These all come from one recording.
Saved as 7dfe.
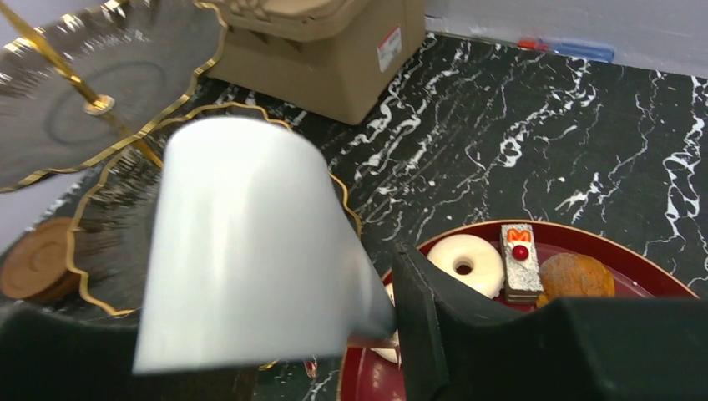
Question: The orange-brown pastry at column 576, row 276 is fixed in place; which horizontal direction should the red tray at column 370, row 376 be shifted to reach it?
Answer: right

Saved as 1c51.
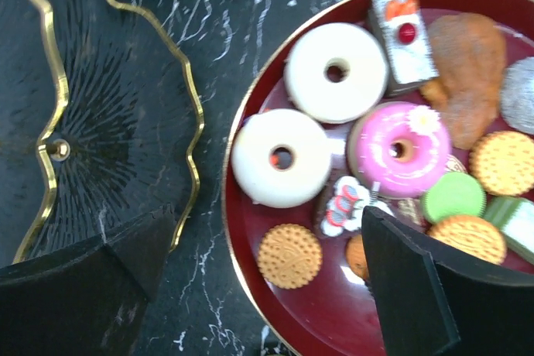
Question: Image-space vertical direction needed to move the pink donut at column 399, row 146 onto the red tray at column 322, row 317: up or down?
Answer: down

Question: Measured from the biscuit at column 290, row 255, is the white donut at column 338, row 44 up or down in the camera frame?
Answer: up

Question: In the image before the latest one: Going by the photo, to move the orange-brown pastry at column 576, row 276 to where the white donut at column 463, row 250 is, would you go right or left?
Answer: left

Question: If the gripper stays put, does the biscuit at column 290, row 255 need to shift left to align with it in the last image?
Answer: Yep.

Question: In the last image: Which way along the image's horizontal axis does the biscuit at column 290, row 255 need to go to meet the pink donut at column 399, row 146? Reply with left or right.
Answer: right

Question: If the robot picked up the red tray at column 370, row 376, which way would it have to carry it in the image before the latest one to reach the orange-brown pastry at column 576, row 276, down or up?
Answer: up

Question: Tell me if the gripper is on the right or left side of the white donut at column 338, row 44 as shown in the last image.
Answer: left

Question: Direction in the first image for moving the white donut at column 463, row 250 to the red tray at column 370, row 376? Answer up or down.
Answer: down

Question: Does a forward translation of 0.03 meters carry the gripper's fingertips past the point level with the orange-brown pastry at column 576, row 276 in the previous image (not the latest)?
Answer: Nope.

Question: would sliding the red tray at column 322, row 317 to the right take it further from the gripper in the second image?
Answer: Yep.

